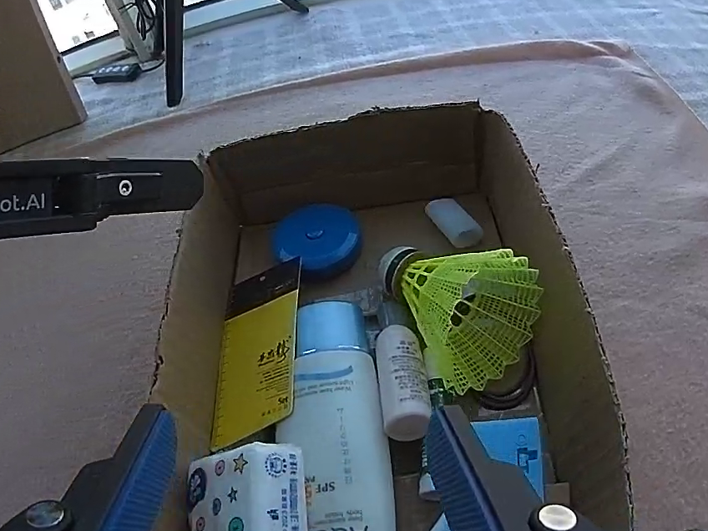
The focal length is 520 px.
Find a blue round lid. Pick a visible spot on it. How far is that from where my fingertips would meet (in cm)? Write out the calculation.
Where the fingertips would meet: at (303, 423), depth ≈ 12.9 cm
Blue round lid: at (321, 235), depth ≈ 28.0 cm
Forward = object depth − fingertip depth = 28.0 − 12.9 = 15.1 cm
Right of the fingertips ≈ 1.1 cm
Down from the fingertips ≈ -6.2 cm
Total distance = √(forward² + right² + down²) = √(15.1² + 1.1² + (-6.2)²) = 16.4 cm
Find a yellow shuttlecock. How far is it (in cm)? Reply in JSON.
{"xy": [474, 302], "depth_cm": 20.2}
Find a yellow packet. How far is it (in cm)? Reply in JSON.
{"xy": [261, 314], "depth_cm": 25.6}
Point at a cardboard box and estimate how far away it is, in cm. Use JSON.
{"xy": [377, 163], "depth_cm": 28.4}
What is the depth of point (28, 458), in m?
0.262
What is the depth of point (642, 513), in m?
0.170
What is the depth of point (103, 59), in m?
0.557
